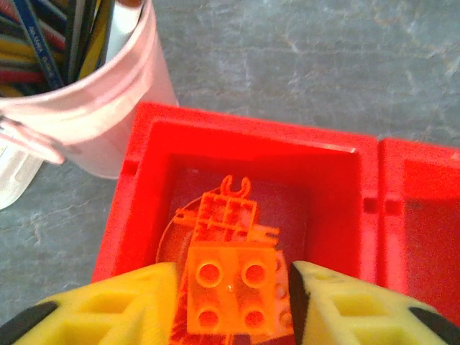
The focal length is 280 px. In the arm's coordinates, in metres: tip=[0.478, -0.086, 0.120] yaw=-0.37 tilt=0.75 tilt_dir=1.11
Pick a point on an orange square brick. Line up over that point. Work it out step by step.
Orange square brick: pixel (226, 291)
Spot straight below the gripper: (230, 277)
Gap right in the image ≈ -0.001 m
Gap up in the image ≈ -0.005 m
Image right, in the arm's axes = (cos(yaw), sin(yaw)) = (cos(-0.37), sin(-0.37)) = (0.932, -0.362)
Image up, in the arm's axes = (-sin(yaw), cos(yaw)) = (0.362, 0.932)
Move = gap right × image right + gap up × image up = -0.001 × (0.932, -0.362) + (-0.005) × (0.362, 0.932) = (-0.003, -0.004) m
Target = tip + move = (0.478, -0.086) + (-0.003, -0.004) = (0.475, -0.090) m
Distance to move = √((-0.003)² + (-0.004)²) = 0.005 m
Lined up before moving (within 0.02 m)? 0.005 < 0.02, so yes
